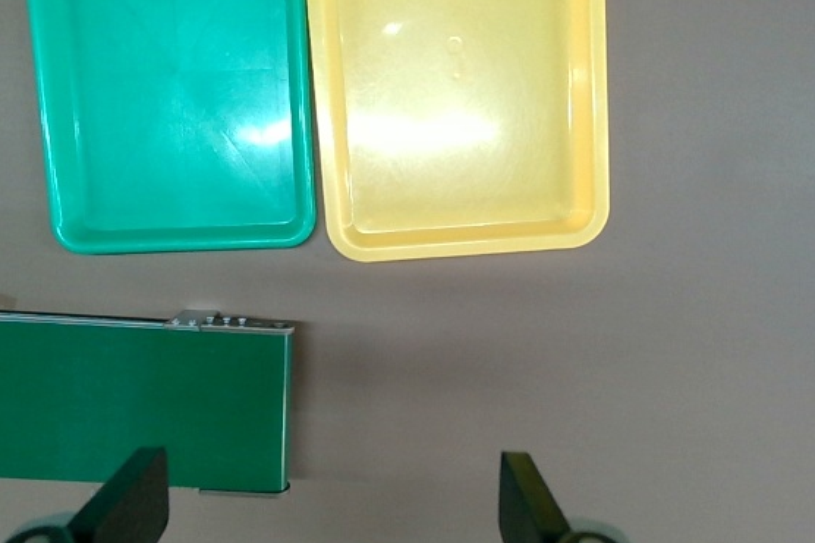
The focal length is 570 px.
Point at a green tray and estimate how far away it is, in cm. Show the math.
Location: (169, 22)
Opposite edges: (37, 81), (307, 69)
Size in pixels = sqrt((307 - 37)^2 + (81 - 69)^2) = 270 px
Actual size: about 25.1 cm
Depth = focal length * actual size / size in pixels = 570 * 25.1 / 270 = 53.0 cm
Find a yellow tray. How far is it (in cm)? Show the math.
Location: (458, 37)
Opposite edges: (316, 83), (606, 76)
Size in pixels = sqrt((606 - 316)^2 + (83 - 76)^2) = 290 px
Actual size: about 26.4 cm
Depth = focal length * actual size / size in pixels = 570 * 26.4 / 290 = 51.9 cm
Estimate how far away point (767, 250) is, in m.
0.56
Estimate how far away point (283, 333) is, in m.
0.51
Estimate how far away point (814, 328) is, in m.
0.57
